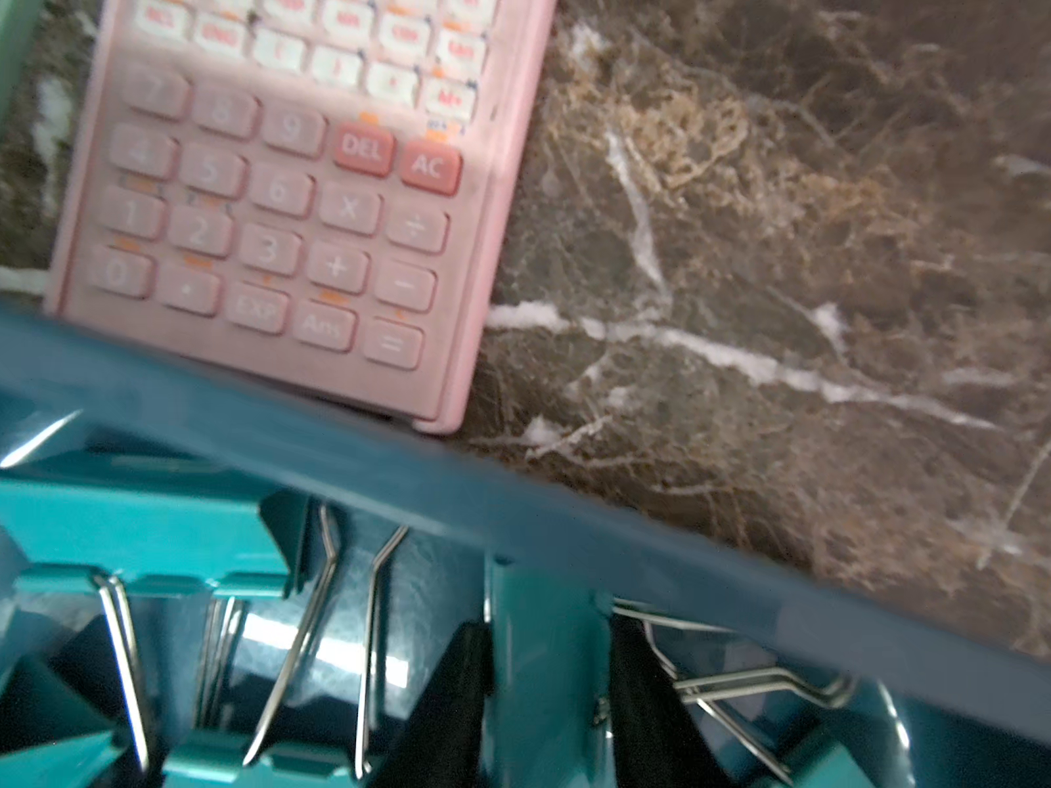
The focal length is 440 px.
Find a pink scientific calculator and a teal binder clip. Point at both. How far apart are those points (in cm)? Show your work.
Pink scientific calculator: pixel (299, 149), depth ~ 8.2 cm
Teal binder clip: pixel (31, 734), depth ~ 8.9 cm
Gap across the image ~ 12.1 cm
Depth gap = 8.9 - 8.2 = 0.7 cm
Total distance = sqrt(gap across the image**2 + depth gap**2) = sqrt(12.1**2 + 0.7**2) = 12.1 cm
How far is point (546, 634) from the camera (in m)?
0.085
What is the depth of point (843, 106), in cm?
10.2
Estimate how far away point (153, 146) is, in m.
0.081
